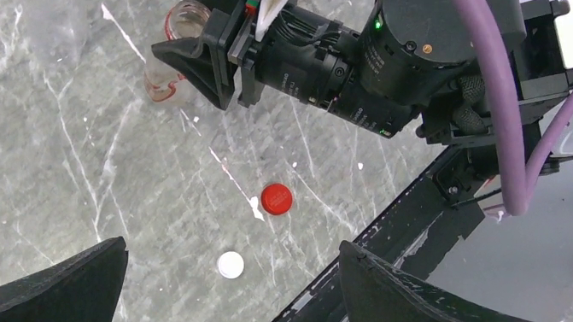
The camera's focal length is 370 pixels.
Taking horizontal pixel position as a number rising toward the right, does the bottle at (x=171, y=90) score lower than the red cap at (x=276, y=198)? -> yes
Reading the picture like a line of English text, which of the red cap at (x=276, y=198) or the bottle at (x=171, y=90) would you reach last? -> the red cap
